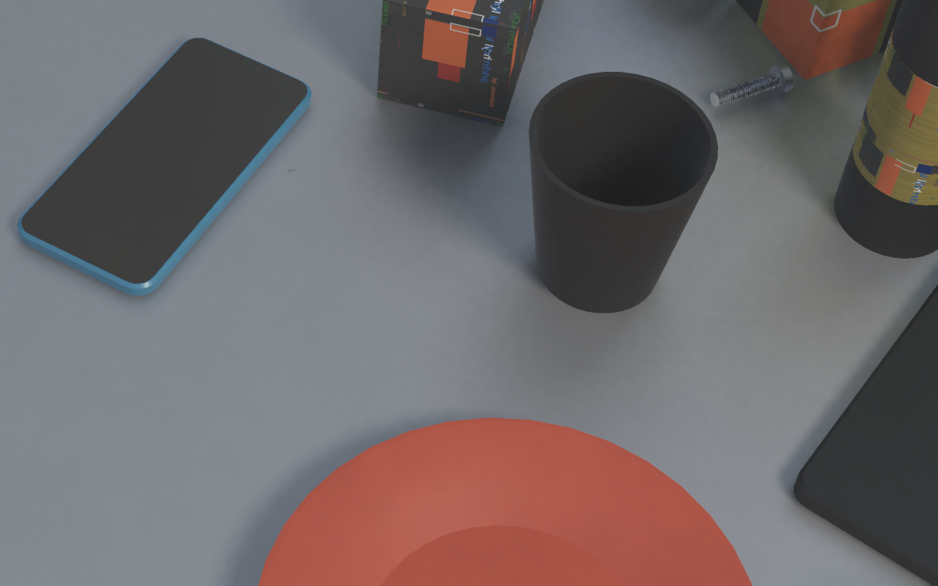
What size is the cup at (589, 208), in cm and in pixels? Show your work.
Real span ≈ 11.1 cm
Edge pixels: (549, 290), (654, 79)
Apparent span = √((654 − 549)² + (290 − 79)²) = 236 px
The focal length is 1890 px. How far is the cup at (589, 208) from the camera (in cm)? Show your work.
Distance from the camera = focal length × real span / apparent span = 1890 × 11.1 / 236 = 88.9 cm
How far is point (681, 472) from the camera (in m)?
0.84
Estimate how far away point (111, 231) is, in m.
0.89
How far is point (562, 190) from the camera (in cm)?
82.0
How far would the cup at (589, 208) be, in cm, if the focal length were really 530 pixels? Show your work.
Distance from the camera = focal length × real span / apparent span = 530 × 11.1 / 236 = 24.9 cm
